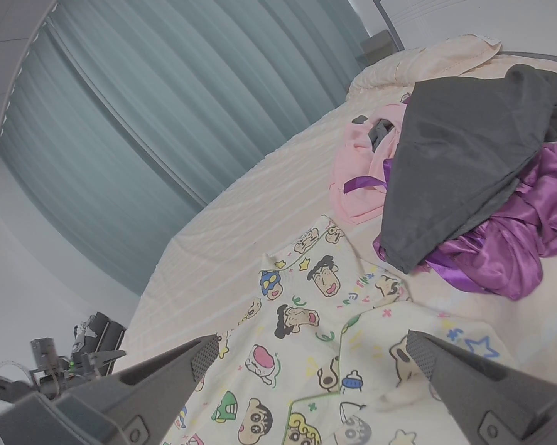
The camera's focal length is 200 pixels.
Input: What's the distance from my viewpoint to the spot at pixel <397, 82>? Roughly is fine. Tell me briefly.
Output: The z-distance from the camera to the spot at pixel <397, 82> is 55cm.
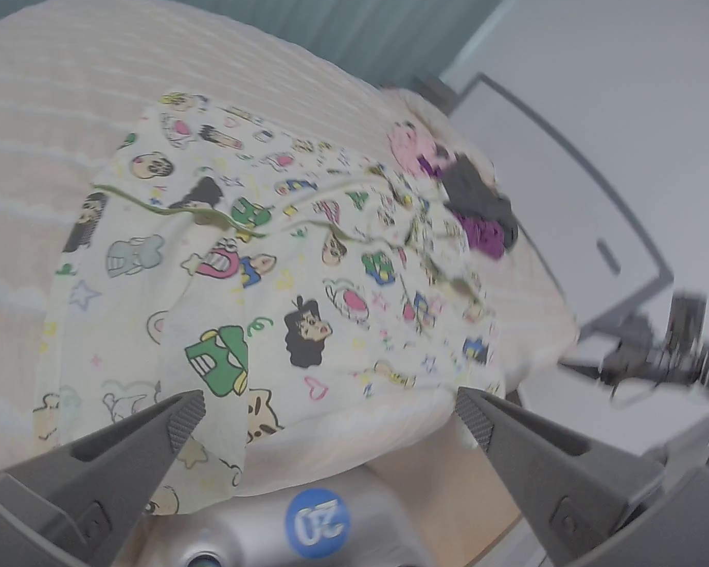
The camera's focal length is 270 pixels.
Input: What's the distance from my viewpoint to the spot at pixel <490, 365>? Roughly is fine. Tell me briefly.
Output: The z-distance from the camera to the spot at pixel <490, 365> is 36cm.
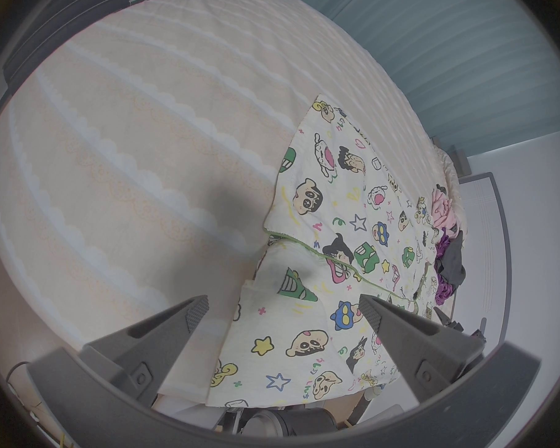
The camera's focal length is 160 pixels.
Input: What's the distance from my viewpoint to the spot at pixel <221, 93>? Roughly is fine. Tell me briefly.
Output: The z-distance from the camera to the spot at pixel <221, 93> is 15cm.
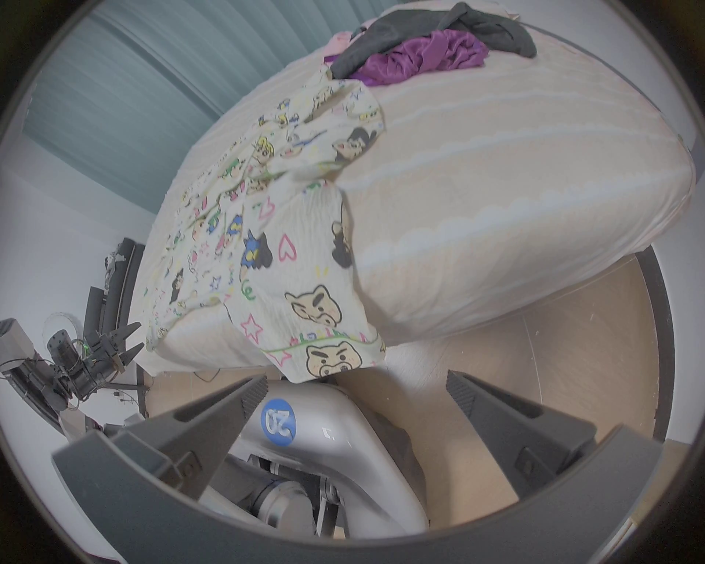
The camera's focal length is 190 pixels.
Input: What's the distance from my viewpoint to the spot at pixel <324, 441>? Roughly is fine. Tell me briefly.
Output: The z-distance from the camera to the spot at pixel <324, 441> is 26cm.
